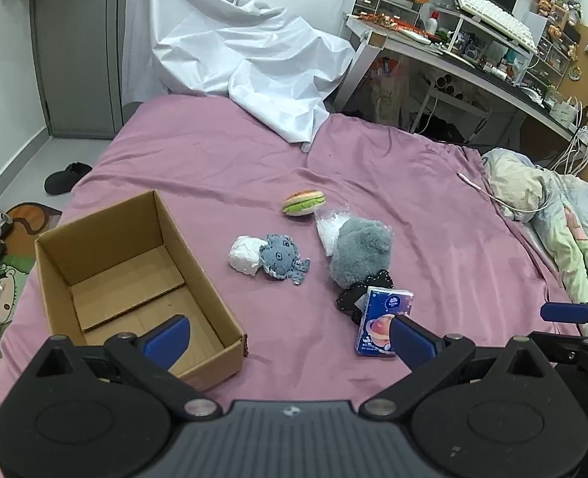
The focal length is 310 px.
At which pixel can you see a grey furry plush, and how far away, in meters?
[359,253], 0.326 meters

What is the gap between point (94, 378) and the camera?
0.060 metres

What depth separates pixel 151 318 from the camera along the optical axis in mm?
308

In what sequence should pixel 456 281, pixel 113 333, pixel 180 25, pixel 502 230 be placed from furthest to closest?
pixel 180 25, pixel 502 230, pixel 456 281, pixel 113 333

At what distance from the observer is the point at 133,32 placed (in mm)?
598

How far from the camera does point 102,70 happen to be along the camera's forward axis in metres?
0.991

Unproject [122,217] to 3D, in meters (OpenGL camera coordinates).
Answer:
(-0.188, 0.024, -0.300)

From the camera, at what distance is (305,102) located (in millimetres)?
730

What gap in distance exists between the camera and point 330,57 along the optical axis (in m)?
0.709

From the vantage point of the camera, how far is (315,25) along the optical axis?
2.960 feet

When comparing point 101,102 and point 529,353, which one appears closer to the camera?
point 529,353

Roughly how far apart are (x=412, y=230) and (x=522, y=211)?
1.174 feet

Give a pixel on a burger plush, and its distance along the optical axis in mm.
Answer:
(302,202), 419 mm

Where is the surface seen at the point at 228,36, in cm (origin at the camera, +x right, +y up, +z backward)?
(-18.2, 57.1, -71.8)

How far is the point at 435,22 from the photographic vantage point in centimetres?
78.0

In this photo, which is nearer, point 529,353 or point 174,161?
point 529,353

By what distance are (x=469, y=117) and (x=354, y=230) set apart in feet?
3.595

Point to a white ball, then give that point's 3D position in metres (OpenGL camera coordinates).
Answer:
[245, 253], at (-0.057, -0.017, -0.360)

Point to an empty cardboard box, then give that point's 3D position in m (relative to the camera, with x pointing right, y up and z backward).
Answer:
(137,281), at (-0.186, -0.051, -0.330)

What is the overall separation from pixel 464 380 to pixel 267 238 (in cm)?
32.5

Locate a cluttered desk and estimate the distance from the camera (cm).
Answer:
[479, 42], 84.8 cm

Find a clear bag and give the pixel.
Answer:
(329, 228)

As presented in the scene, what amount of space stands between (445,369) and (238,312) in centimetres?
29.2
